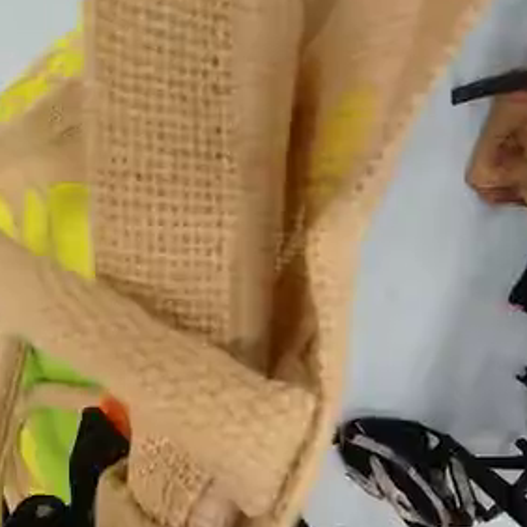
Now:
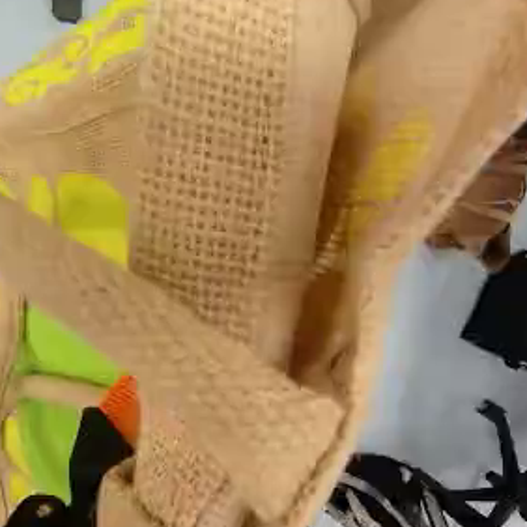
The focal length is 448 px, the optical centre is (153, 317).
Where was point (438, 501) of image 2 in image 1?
[465, 469]
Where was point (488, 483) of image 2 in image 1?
[518, 450]
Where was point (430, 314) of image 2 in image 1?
[477, 276]
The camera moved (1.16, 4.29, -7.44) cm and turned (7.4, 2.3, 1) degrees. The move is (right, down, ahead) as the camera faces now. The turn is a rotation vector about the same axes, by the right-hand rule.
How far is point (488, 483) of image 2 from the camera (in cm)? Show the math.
In image 1: (518, 450)
Lens distortion: too large to triangulate
Depth ~ 168.5 cm
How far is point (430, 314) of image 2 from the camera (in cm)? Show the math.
In image 1: (477, 276)
Lens distortion: small
With the camera's turn undone = (477, 276) rotated by (-7.4, -2.3, -1) degrees = (449, 329)
Parallax in x = 449 - 430 = 19 px
Pixels from centre = 449 - 153 = 296 px
Depth = (focal length * move right - pixels from centre * move ahead) / parallax = (448 * 1.16 - 296 * (-7.44)) / 19 = (519.68 - (-2202.24)) / 19 = 2721.92 / 19 = 143.3 cm
